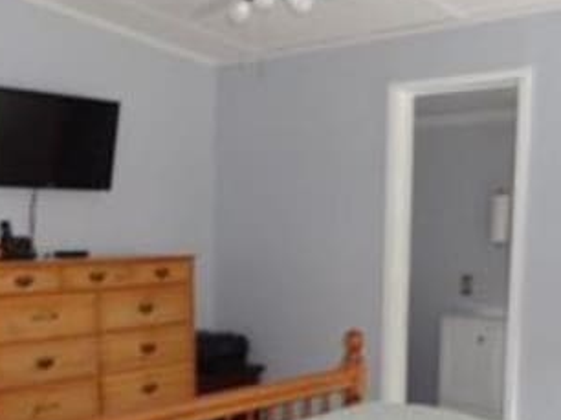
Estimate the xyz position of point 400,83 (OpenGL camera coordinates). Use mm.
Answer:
(560, 594, -4027)

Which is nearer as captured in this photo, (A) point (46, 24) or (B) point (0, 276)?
(B) point (0, 276)

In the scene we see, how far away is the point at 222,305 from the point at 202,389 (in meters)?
0.69

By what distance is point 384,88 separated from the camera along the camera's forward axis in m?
4.08

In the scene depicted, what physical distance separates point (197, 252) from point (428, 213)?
182cm

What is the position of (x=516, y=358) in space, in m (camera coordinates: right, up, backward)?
(1.01, -0.65, -3.58)

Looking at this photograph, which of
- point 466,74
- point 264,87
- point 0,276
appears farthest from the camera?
point 264,87

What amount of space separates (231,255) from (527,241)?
5.65 feet

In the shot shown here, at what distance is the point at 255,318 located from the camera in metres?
4.57

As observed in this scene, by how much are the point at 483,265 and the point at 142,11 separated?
111 inches

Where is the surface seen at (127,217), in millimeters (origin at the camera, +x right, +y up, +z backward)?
(-813, -37, -4226)

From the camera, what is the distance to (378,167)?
4.10m

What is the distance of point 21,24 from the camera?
12.2 feet

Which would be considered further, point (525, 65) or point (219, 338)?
point (219, 338)

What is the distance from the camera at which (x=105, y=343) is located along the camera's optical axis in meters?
3.49

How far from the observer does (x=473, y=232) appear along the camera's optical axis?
215 inches

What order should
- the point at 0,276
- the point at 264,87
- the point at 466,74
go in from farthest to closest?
the point at 264,87, the point at 466,74, the point at 0,276

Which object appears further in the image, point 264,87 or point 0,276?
point 264,87

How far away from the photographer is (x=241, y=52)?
4.51m

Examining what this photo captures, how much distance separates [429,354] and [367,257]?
1727mm

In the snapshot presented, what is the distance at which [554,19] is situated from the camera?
11.6 ft

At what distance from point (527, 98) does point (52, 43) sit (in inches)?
85.3

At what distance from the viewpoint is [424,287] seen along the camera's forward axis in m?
5.68
